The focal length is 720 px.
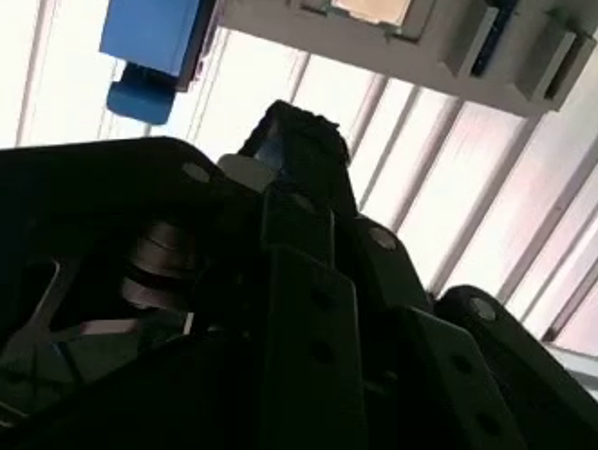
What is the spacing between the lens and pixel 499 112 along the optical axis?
14.18 inches

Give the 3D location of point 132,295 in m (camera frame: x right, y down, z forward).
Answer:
(-0.025, 0.010, 0.106)

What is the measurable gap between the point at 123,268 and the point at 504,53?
27.1 cm

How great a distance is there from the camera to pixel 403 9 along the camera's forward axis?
0.309 meters

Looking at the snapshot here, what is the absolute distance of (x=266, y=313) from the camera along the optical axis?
87 mm

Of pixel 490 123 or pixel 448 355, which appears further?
pixel 490 123

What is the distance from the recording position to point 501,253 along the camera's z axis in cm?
40.7

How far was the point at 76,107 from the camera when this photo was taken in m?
0.351

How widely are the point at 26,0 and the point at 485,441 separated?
0.308m

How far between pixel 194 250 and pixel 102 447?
45 mm

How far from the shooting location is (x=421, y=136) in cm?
36.6

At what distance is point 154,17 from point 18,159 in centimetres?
8.6

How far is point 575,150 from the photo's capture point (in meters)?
0.373

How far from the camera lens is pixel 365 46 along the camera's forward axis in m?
0.328

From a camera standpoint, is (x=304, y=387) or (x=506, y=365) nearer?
(x=304, y=387)

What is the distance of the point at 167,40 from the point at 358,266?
8.3 cm

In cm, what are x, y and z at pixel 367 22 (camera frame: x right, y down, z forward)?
(3.0, -8.9, 31.4)

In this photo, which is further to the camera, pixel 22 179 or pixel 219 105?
pixel 219 105

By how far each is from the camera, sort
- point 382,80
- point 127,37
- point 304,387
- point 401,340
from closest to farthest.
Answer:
point 304,387 < point 401,340 < point 127,37 < point 382,80

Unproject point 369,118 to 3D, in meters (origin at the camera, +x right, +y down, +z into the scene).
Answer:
(0.035, -0.053, 0.360)

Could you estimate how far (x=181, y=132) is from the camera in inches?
14.22

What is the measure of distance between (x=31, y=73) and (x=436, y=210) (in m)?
0.221

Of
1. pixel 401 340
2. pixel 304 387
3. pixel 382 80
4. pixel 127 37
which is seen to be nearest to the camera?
pixel 304 387
